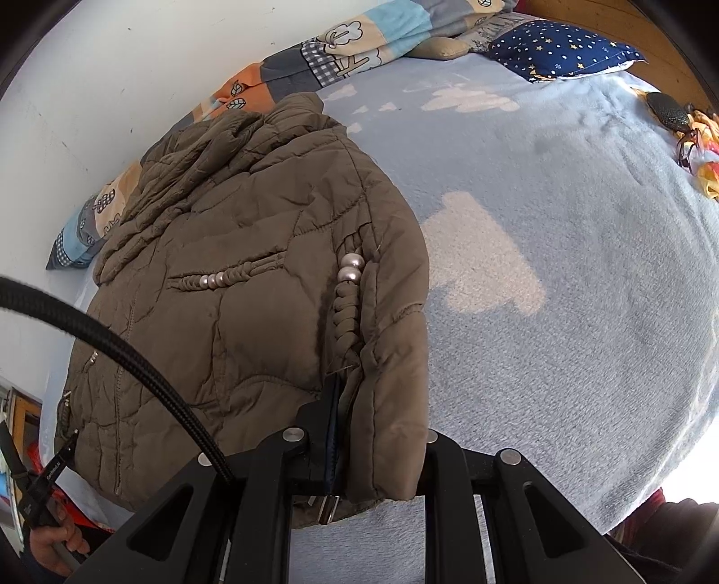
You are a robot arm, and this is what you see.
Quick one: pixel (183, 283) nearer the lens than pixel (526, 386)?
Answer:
no
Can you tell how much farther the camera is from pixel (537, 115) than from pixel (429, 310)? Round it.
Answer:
Behind pixel (429, 310), at a greater camera distance, sits pixel (537, 115), by 6 cm.
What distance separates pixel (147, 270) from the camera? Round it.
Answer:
Pixel (147, 270) appears at a camera distance of 25 cm.
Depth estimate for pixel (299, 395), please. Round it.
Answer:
In this image, the depth of pixel (299, 395) is roughly 13 cm.
